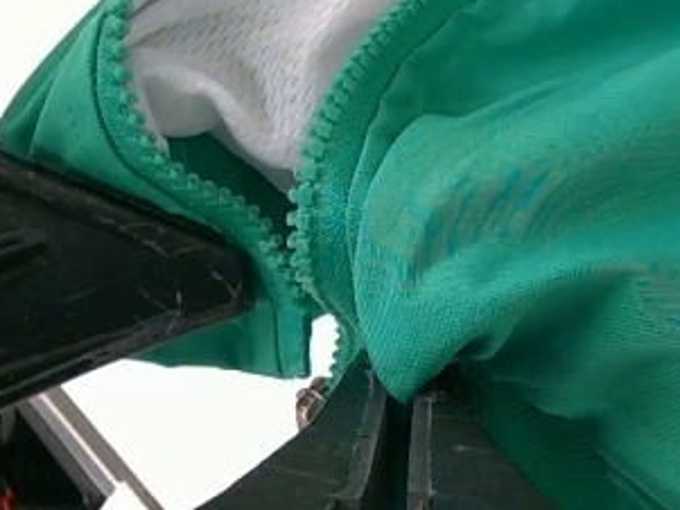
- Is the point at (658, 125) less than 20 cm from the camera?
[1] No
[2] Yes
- [2] Yes
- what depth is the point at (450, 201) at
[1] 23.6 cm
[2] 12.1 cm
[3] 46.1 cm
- [2] 12.1 cm
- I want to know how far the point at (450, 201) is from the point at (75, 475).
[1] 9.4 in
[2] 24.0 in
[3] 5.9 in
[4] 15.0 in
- [4] 15.0 in
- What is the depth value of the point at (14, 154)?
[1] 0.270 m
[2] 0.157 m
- [2] 0.157 m
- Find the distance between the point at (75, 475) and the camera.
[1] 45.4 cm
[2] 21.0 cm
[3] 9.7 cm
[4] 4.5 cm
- [1] 45.4 cm
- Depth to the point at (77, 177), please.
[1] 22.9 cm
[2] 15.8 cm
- [2] 15.8 cm
